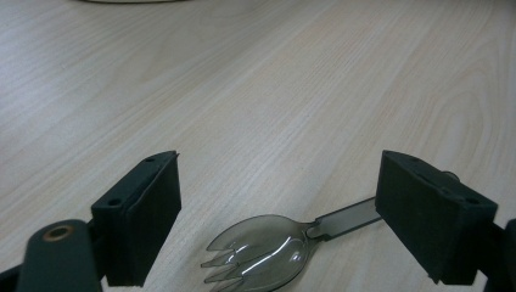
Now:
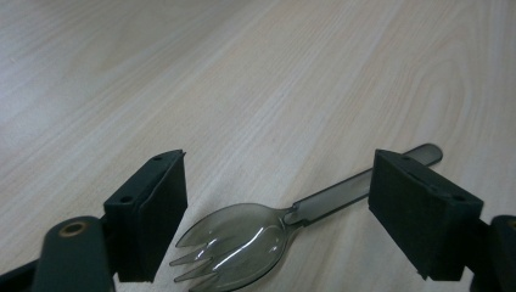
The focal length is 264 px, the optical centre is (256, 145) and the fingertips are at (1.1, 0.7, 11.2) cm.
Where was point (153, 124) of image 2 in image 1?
[187, 135]
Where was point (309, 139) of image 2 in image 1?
[332, 159]
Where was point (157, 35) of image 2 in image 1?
[193, 52]
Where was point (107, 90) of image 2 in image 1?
[146, 100]
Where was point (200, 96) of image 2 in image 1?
[231, 111]
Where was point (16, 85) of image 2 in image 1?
[66, 90]
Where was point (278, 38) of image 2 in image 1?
[305, 61]
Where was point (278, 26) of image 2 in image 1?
[305, 49]
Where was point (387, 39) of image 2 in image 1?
[409, 68]
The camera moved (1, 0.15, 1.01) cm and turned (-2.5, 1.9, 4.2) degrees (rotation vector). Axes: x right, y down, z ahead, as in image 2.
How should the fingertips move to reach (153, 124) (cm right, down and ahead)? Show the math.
In image 1: (187, 135)
Lens distortion: small
With the camera's turn undone = (187, 135) rotated by (2.5, -1.9, -4.2) degrees = (176, 129)
Disparity in x = 176 - 153 = 23 px
Pixels from centre = 176 - 256 = -80 px
Depth = (focal length * move right - pixels from centre * move ahead) / disparity = (264 * 1 - (-80) * 1.01) / 23 = (264 - (-80.8)) / 23 = 344.8 / 23 = 15.0 cm
Right of the camera = (x - centre x) * depth / focal length = (153 - 256) * 15.0 / 264 = -5.9 cm
Down from the camera = (y - centre y) * depth / focal length = (124 - 145) * 15.0 / 264 = -1.2 cm
Offset = (right, down, depth) - fingertips = (-5.9, -1.2, 15.0) - (1.1, 0.7, 11.2) = (-7.0, -1.9, 3.8) cm
Between the fingers? no
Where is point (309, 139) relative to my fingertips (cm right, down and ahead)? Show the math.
In image 1: (332, 159)
Lens distortion: small
With the camera's turn undone = (332, 159) rotated by (2.5, -1.9, -4.2) degrees = (323, 142)
Disparity in x = 323 - 309 = 14 px
Pixels from centre = 323 - 256 = 67 px
Depth = (focal length * move right - pixels from centre * move ahead) / disparity = (264 * 1 - 67 * 1.01) / 14 = (264 - 67.67) / 14 = 196.33 / 14 = 14.0 cm
Right of the camera = (x - centre x) * depth / focal length = (309 - 256) * 14.0 / 264 = 2.8 cm
Down from the camera = (y - centre y) * depth / focal length = (139 - 145) * 14.0 / 264 = -0.3 cm
Offset = (right, down, depth) - fingertips = (2.8, -0.3, 14.0) - (1.1, 0.7, 11.2) = (1.7, -1.0, 2.8) cm
Between the fingers? no
